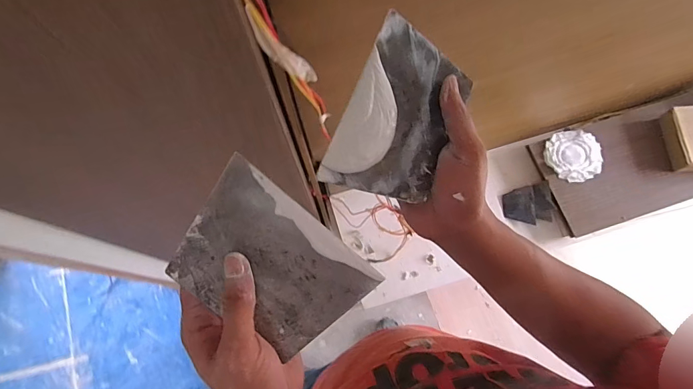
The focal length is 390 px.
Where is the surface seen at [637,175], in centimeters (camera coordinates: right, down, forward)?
(98.0, -6.4, 131.3)

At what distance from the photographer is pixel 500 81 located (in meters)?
1.677

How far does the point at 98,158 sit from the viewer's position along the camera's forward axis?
0.583 meters

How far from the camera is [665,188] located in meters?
1.284

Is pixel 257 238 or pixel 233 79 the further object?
pixel 233 79

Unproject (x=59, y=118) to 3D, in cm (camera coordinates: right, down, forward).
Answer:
(-35.1, -9.3, 47.6)

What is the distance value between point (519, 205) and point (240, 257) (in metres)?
1.266

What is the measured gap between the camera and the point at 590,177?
4.345 ft

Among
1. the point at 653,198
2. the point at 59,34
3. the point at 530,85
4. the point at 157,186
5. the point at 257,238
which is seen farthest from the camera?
the point at 530,85

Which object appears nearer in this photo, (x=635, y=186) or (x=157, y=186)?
(x=157, y=186)

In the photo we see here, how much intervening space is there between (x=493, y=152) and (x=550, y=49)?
0.452 metres

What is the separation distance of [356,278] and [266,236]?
0.075 metres

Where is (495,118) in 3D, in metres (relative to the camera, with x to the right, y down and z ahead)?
(0.659, -0.336, 1.723)

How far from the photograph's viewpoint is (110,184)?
25.34 inches

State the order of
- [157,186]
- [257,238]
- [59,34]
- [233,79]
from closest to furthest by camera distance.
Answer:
[257,238], [59,34], [233,79], [157,186]

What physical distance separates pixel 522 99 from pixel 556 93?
0.151m

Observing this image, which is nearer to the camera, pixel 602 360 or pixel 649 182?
pixel 602 360

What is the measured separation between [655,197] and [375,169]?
1.385 m

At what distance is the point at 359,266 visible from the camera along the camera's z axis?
0.970 ft

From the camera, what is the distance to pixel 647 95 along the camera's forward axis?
133.7 centimetres

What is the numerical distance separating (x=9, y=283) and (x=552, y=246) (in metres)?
2.567

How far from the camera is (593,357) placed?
1.213 feet

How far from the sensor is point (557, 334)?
15.04 inches
